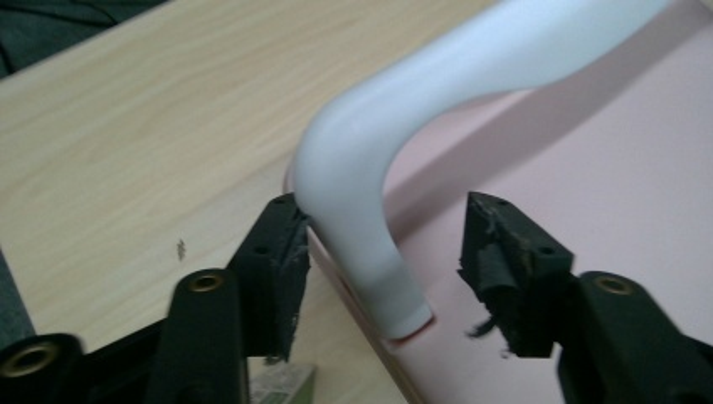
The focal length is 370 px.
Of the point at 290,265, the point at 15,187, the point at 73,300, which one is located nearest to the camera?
the point at 290,265

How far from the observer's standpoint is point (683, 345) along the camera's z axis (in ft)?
0.18

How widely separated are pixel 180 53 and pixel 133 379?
0.33m

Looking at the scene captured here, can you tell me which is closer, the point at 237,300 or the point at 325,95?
the point at 237,300

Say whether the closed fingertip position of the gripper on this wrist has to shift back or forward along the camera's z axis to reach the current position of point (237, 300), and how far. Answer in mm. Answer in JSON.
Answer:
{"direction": "back", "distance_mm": 48}

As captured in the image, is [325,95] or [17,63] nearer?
[325,95]

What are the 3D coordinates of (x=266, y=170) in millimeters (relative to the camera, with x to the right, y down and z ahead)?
(-72, -25, 295)

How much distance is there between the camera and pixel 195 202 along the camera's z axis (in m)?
0.29

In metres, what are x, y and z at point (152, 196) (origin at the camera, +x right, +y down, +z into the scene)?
(-0.162, -0.005, 0.287)

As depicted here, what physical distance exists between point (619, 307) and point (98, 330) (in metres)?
0.31

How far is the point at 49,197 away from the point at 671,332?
37.2 centimetres

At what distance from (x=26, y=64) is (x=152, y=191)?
45.17 inches

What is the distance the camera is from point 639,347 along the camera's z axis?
0.178 feet

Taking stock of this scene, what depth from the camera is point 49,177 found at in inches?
11.44

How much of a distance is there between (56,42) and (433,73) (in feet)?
4.54

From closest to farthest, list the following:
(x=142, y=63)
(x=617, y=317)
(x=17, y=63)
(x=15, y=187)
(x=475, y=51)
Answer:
(x=617, y=317) → (x=475, y=51) → (x=15, y=187) → (x=142, y=63) → (x=17, y=63)

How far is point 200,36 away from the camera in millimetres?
333

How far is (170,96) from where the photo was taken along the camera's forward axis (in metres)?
0.31

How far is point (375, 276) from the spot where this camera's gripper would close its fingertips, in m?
0.02

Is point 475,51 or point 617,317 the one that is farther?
point 475,51

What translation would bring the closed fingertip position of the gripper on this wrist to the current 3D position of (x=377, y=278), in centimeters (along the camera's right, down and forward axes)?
(-0.2, 1.8, 0.9)

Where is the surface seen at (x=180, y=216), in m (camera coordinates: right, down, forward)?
(-0.137, 0.011, 0.283)

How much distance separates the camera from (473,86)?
0.11 metres

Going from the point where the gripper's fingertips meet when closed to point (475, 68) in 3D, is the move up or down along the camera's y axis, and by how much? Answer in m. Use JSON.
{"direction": "up", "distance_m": 0.046}

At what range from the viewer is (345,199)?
0.333ft

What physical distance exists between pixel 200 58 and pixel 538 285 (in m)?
0.34

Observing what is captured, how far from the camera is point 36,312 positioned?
0.26 meters
